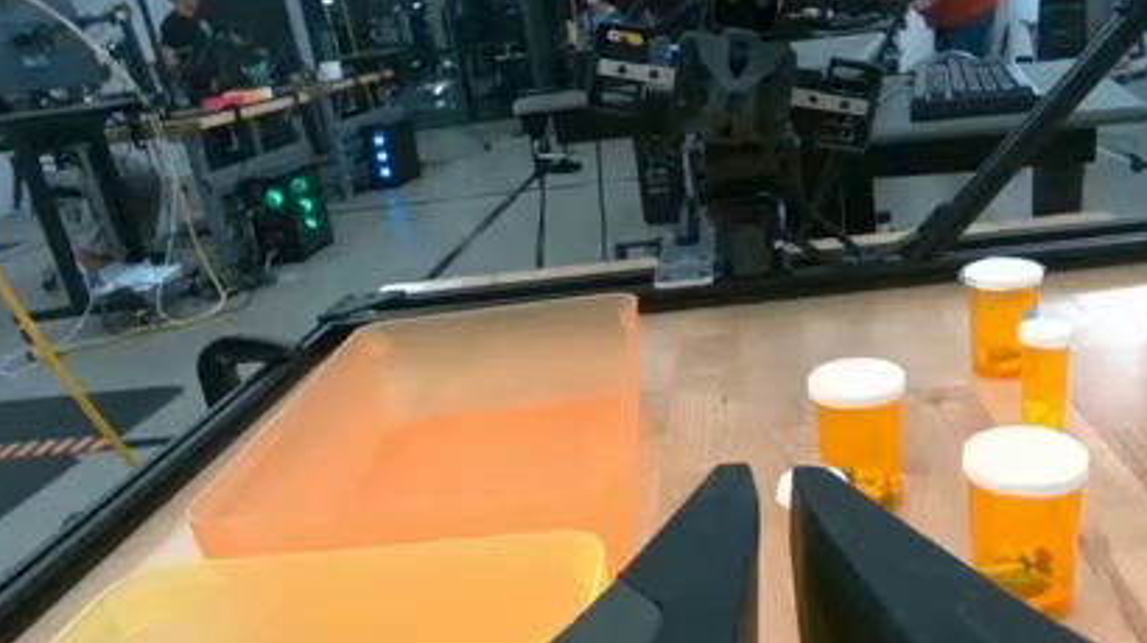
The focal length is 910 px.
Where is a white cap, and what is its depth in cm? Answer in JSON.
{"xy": [1025, 459], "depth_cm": 33.7}
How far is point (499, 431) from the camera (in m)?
0.574
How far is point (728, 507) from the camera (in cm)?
9.3
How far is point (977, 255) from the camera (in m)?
0.752
